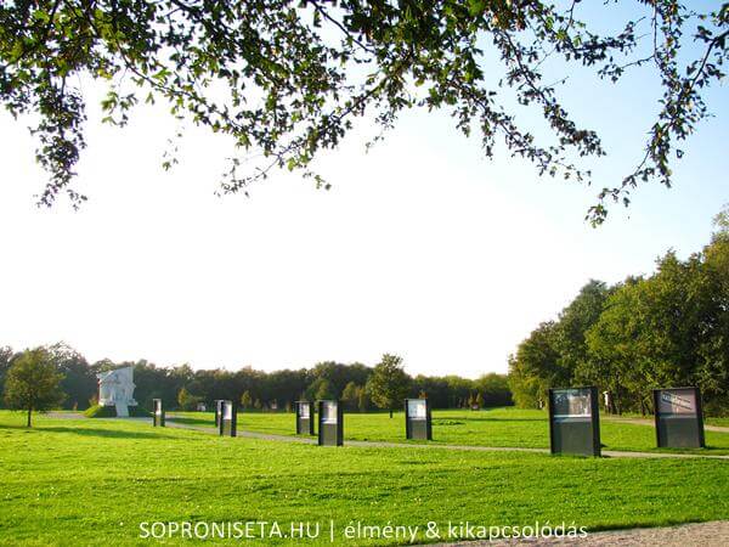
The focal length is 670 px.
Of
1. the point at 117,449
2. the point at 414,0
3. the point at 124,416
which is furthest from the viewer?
the point at 124,416

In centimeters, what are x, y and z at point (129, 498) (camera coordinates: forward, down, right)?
(977, 330, -344)

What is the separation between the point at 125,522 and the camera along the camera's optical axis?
8047mm

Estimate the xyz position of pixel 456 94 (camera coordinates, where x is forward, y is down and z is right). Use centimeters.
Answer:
(738, -198, 101)

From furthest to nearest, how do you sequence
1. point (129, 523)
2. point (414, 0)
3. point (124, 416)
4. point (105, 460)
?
point (124, 416) → point (105, 460) → point (129, 523) → point (414, 0)

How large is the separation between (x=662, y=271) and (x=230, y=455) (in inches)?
1340

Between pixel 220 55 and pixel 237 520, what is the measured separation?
5475 mm

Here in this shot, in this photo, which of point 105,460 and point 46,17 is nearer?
point 46,17

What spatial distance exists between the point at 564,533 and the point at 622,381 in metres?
42.8

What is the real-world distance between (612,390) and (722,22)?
49.3 meters

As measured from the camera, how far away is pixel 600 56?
6.79 metres

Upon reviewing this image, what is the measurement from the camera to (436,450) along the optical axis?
60.2 feet

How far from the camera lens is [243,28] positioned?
7.06 meters

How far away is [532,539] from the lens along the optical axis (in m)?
7.01

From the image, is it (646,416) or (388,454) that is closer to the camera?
(388,454)

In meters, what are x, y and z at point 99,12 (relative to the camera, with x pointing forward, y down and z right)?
(6.09, -2.38, -2.42)

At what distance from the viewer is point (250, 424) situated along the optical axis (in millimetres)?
38375

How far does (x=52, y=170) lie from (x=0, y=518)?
4.36 meters

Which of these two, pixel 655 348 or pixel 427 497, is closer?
pixel 427 497

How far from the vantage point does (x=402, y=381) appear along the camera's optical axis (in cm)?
4912

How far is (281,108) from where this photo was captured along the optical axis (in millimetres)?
7738

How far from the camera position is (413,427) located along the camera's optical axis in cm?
2412

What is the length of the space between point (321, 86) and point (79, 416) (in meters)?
53.2
